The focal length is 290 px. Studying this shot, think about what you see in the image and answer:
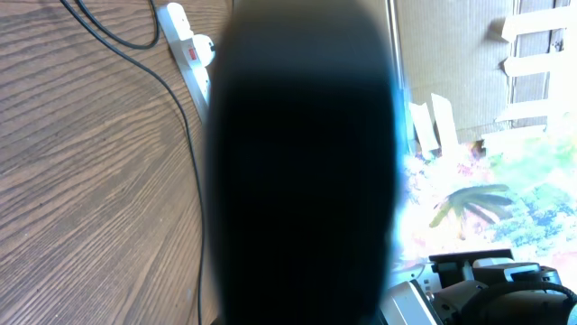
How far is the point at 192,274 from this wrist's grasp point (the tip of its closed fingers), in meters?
0.39

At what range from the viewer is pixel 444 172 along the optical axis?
1014mm

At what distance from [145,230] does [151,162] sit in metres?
0.09

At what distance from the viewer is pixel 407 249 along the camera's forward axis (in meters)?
1.19

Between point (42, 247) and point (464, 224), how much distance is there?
4.072 feet

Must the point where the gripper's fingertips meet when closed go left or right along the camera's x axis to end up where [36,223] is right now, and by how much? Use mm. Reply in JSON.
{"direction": "left", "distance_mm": 208}

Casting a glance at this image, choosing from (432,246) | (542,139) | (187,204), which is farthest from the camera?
(432,246)

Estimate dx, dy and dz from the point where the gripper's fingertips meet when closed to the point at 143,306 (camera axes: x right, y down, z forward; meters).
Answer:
(-0.042, 0.008, -0.010)

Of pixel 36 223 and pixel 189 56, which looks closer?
pixel 36 223

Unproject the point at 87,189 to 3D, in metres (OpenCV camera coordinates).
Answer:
(-0.202, 0.026, 0.291)

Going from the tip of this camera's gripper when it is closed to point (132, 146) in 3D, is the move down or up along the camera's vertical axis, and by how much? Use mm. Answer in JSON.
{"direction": "up", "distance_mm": 54}

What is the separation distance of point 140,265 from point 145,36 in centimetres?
44.1

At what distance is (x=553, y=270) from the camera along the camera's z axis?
271 mm

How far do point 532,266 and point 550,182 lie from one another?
97.4 centimetres

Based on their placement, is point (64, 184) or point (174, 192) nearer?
point (64, 184)

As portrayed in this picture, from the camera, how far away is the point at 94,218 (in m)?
0.29

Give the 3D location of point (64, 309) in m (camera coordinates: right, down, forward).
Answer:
(-0.046, 0.030, 0.059)

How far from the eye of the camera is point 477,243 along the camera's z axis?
3.747 feet

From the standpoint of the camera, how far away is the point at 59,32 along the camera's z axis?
29.3cm

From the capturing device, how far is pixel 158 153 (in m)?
0.41

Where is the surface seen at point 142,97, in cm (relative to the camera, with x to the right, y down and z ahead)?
(-20.0, -8.9, 39.8)

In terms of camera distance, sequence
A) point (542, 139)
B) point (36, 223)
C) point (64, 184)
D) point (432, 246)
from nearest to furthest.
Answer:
1. point (36, 223)
2. point (64, 184)
3. point (542, 139)
4. point (432, 246)

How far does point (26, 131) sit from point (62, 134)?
1.23 inches

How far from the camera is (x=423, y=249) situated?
46.71 inches

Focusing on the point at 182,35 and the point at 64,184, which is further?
the point at 182,35

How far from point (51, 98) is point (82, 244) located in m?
0.14

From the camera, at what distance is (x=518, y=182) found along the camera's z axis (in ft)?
3.28
